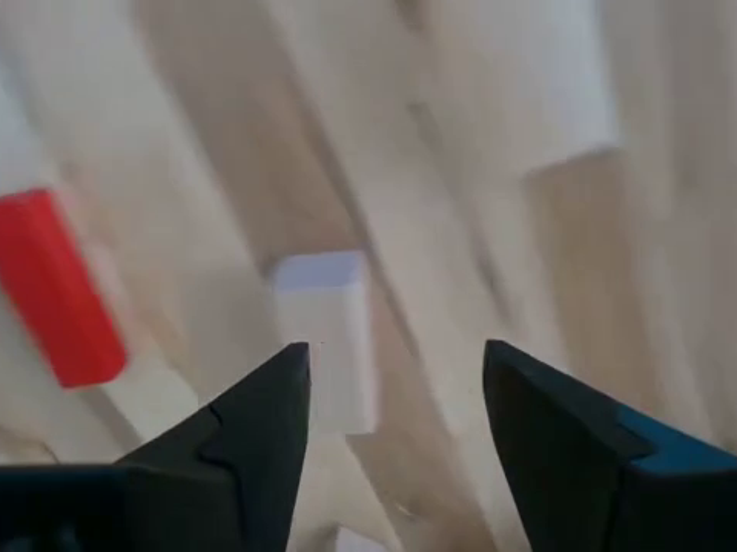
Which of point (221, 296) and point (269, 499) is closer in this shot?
point (269, 499)

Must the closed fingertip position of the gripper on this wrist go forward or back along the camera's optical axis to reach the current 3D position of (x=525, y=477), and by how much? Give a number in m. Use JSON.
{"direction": "back", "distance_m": 0.024}

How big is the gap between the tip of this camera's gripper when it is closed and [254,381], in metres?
0.037

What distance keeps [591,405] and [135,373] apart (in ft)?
0.623

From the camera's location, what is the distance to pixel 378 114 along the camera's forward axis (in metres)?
0.166

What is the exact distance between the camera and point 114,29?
0.511 ft

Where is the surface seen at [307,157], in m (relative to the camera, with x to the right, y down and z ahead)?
(-0.021, -0.041, 0.172)

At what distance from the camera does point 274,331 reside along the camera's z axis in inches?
7.87

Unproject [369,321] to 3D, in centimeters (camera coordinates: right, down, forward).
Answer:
(0.0, 1.8, 19.8)

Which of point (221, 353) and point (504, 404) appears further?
point (221, 353)

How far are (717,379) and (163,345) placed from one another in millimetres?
228

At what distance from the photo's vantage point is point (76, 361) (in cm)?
19.0

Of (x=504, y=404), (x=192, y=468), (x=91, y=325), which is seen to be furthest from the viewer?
(x=91, y=325)

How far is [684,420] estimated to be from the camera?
215 millimetres

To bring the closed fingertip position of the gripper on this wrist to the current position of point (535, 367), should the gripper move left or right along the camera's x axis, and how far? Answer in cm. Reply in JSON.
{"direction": "right", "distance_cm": 2.3}

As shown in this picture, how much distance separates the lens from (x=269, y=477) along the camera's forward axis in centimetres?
7.3

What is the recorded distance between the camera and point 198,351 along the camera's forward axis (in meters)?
0.205

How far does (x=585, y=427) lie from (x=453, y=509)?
19.4 cm

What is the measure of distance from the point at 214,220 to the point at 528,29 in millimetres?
122

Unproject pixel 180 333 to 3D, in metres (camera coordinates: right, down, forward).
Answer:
(-0.077, 0.023, 0.201)

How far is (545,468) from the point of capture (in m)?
0.078

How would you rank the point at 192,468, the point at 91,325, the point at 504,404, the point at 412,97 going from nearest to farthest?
1. the point at 192,468
2. the point at 504,404
3. the point at 412,97
4. the point at 91,325

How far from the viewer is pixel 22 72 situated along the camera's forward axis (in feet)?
0.528

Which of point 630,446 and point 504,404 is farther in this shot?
point 504,404

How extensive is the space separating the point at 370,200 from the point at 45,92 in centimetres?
11.5

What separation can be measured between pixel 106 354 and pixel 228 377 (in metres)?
0.048

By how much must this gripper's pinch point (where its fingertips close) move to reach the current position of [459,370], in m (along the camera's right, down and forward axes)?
(0.030, 0.020, 0.097)
